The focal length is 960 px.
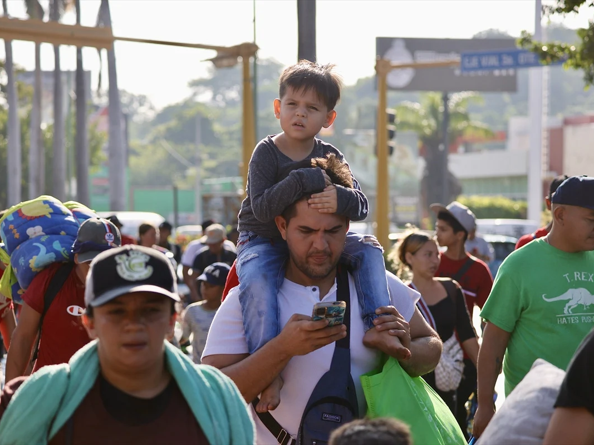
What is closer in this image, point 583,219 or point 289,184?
point 289,184

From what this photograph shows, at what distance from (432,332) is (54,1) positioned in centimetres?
3732

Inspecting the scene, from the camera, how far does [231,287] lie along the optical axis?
4440 millimetres

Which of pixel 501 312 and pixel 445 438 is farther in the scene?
pixel 501 312

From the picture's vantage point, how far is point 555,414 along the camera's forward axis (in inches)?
110

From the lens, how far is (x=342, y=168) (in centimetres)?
405

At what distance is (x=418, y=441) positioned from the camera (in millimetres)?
3501

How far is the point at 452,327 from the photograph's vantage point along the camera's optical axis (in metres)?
7.28

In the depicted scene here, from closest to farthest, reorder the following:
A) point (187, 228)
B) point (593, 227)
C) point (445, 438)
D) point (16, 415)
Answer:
point (16, 415) → point (445, 438) → point (593, 227) → point (187, 228)

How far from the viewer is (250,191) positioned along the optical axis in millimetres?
4193

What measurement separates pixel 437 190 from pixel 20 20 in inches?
2051

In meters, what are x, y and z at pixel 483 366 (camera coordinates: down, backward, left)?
(0.78, -5.20, -1.01)

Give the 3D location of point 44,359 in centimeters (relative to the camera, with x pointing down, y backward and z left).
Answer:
(77, -537, 141)

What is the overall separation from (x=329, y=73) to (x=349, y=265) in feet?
3.50

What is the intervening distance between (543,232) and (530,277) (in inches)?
69.1

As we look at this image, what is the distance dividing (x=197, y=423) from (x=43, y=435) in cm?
45

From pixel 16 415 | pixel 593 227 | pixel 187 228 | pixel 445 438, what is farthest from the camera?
pixel 187 228

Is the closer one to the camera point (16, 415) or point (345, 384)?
point (16, 415)

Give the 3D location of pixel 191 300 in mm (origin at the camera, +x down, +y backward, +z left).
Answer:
(1192, -14645, 1612)

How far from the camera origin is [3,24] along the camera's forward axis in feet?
48.7

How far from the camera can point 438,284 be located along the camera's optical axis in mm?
7508

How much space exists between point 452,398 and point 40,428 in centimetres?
499

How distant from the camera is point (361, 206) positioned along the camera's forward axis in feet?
12.9
